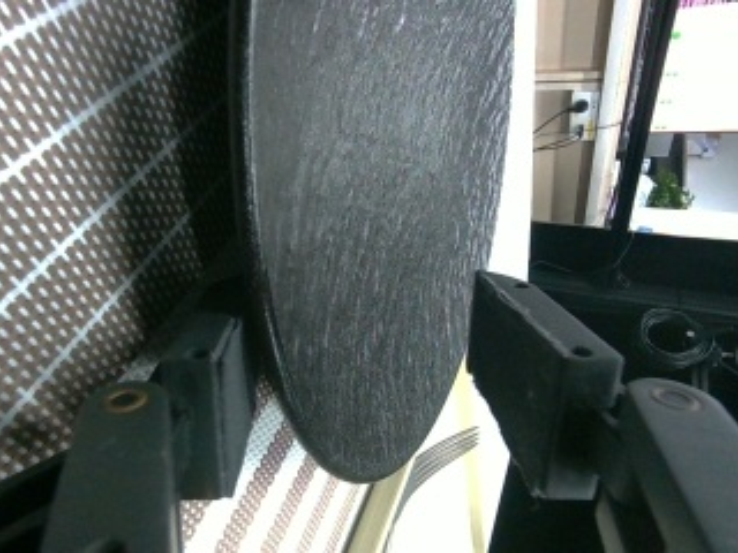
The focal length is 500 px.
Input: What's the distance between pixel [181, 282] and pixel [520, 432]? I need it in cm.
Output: Best guess: 6.6 cm.
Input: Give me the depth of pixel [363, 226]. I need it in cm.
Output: Roughly 13.4 cm from the viewpoint.
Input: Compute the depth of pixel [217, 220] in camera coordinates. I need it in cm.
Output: It's 9.2 cm away.
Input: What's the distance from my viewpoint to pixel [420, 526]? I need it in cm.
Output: Looks like 29.2 cm.
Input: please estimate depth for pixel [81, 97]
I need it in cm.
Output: Looks like 7.0 cm.
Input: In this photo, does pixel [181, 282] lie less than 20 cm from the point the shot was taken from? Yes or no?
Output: Yes.
